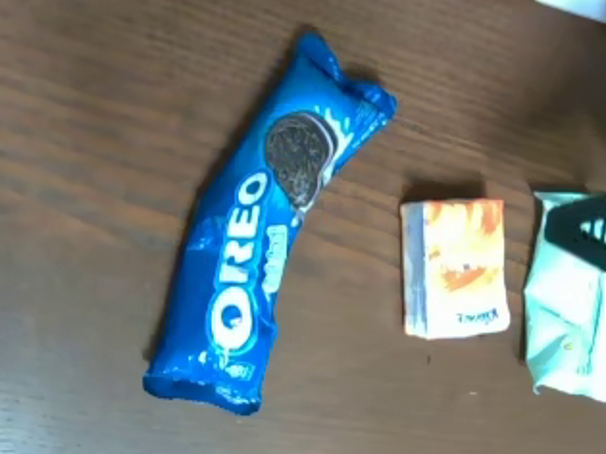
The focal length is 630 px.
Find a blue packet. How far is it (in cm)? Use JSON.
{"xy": [328, 110], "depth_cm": 30.3}
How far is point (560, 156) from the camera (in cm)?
38.0
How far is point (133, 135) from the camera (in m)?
0.31
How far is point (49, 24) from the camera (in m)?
0.29
